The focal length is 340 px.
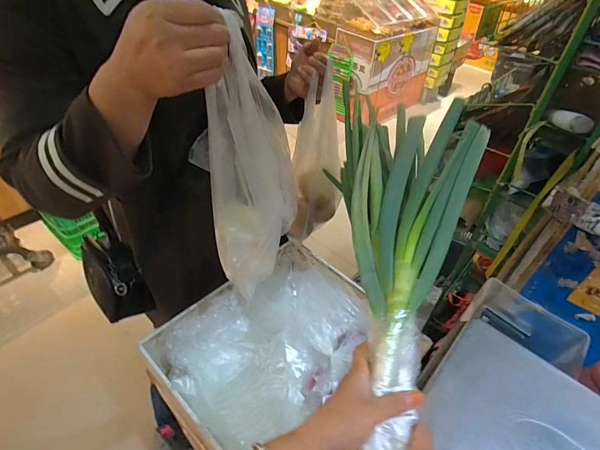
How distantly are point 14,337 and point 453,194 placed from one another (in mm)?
2040

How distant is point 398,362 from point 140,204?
1.647 ft

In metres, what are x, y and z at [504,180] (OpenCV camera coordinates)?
(0.409, -0.089, 0.649)

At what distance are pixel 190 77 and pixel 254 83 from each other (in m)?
0.075

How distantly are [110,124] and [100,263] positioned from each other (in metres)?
0.434

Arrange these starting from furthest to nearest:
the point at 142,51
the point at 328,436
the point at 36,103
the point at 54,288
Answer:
the point at 54,288, the point at 36,103, the point at 142,51, the point at 328,436

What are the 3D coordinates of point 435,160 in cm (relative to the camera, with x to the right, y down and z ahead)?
(16.7, -7.9, 40.6)

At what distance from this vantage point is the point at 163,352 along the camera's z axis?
729mm

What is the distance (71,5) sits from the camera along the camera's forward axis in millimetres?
447

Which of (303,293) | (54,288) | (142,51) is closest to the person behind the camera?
(142,51)

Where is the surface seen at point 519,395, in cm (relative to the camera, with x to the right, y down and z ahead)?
(30.1, 23.4, 44.4)

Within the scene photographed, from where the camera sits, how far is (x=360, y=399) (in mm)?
330

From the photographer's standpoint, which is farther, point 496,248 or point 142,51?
point 496,248

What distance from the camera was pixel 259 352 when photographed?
2.326ft

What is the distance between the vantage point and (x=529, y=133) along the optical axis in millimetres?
550

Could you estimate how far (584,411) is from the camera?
0.432m

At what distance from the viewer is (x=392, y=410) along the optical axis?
0.328 m

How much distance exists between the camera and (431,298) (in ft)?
3.720

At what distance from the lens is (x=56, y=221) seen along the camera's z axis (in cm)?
187.4

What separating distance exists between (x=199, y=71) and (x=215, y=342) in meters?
0.538

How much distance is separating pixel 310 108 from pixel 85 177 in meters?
0.419

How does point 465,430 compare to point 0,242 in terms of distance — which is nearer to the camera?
point 465,430

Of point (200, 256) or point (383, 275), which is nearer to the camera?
point (383, 275)
